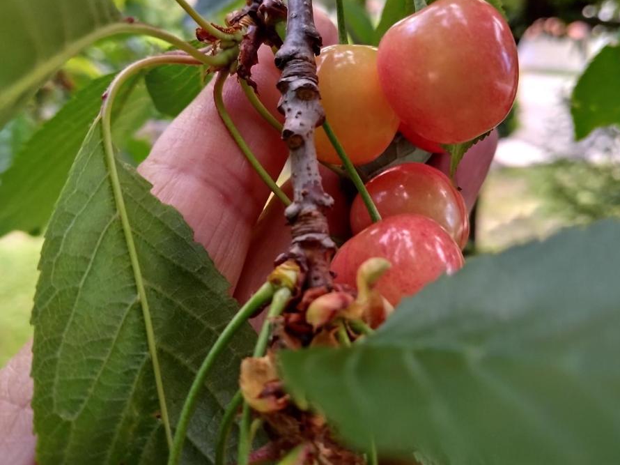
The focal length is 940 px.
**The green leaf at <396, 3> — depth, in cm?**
18.6

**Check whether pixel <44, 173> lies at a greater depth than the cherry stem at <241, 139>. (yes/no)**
yes

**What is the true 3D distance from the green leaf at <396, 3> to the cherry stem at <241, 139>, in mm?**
48

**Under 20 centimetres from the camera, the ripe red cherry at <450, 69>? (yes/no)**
yes

